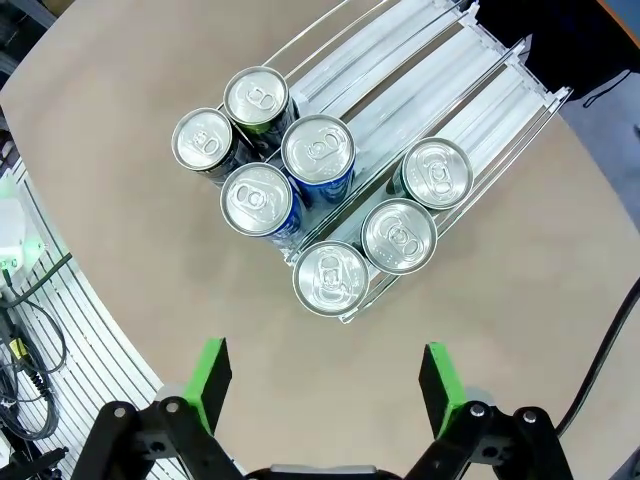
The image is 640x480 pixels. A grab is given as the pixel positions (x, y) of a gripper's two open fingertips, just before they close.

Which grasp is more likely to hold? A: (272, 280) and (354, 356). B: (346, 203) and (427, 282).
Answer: B

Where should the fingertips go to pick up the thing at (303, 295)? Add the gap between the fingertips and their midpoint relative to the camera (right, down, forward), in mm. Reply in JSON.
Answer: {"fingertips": [[358, 203], [425, 272]], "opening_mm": 73, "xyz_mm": [56, -8, 265]}

